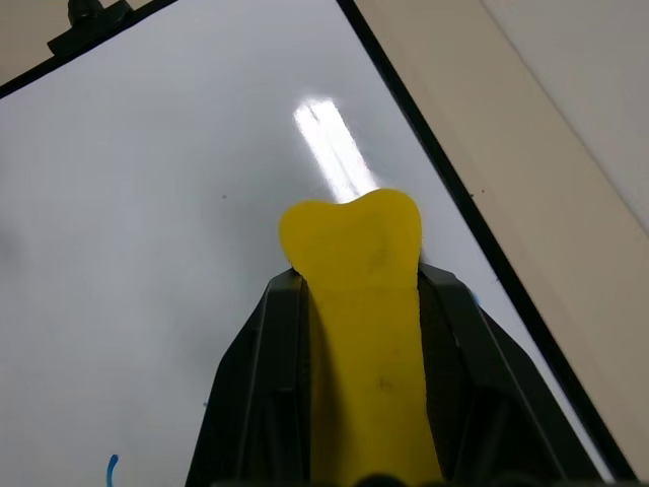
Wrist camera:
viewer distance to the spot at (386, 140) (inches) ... 4.9
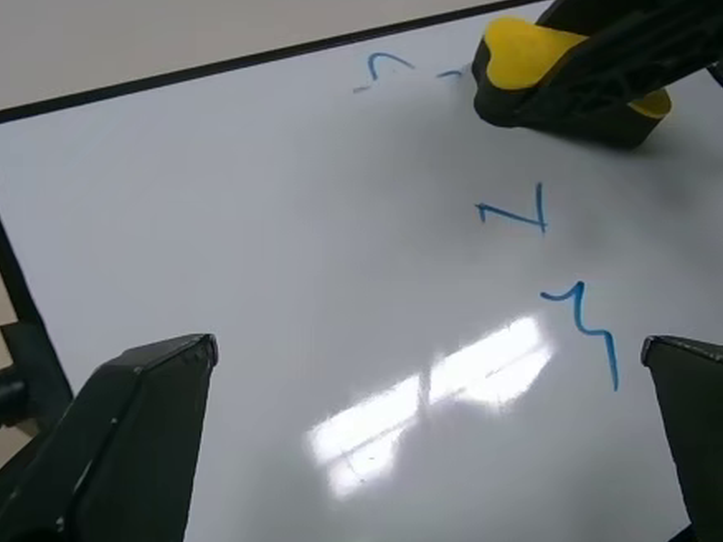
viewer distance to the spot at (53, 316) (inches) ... 6.6
